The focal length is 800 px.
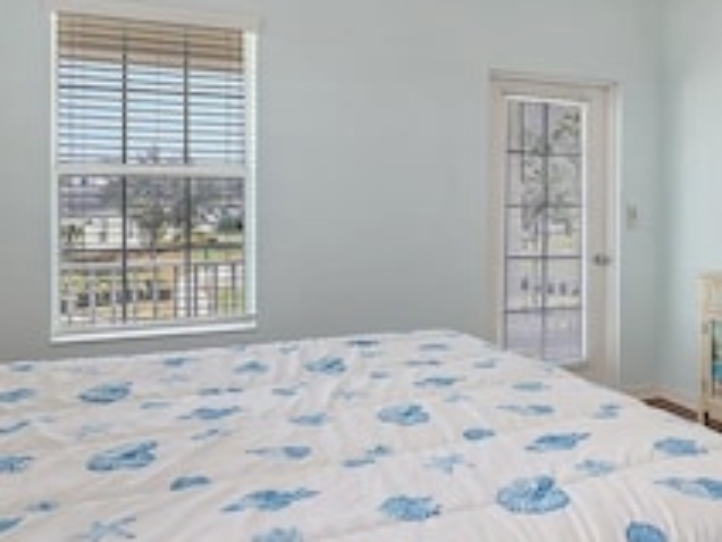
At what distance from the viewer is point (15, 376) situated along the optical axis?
8.57 feet

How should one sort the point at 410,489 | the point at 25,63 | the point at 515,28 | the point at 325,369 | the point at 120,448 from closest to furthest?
the point at 410,489
the point at 120,448
the point at 325,369
the point at 25,63
the point at 515,28

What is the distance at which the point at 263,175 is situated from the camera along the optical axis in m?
3.88

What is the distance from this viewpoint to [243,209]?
3.95 meters

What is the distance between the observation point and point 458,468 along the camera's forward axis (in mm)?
1692

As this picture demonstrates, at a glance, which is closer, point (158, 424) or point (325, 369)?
point (158, 424)

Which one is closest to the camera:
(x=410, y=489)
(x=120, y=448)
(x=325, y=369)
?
(x=410, y=489)

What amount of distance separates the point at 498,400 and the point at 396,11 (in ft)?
8.10

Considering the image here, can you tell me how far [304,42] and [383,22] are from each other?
0.42 m

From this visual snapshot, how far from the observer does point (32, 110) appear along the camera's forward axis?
141 inches

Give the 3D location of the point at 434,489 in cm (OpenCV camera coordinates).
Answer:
(16, 42, 160)

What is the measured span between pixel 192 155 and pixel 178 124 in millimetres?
154

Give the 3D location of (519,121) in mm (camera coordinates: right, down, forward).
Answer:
(931, -862, 4399)

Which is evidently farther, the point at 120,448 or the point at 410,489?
the point at 120,448

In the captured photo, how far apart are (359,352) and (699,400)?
7.58 feet

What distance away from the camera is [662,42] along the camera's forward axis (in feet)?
14.8

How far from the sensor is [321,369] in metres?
2.66

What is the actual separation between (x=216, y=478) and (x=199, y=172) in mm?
2355

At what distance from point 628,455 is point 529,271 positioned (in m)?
2.85

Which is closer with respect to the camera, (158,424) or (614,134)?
(158,424)

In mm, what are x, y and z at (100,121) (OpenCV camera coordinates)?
(-1129, -695, 3750)

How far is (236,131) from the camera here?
12.8 ft

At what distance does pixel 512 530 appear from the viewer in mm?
1396
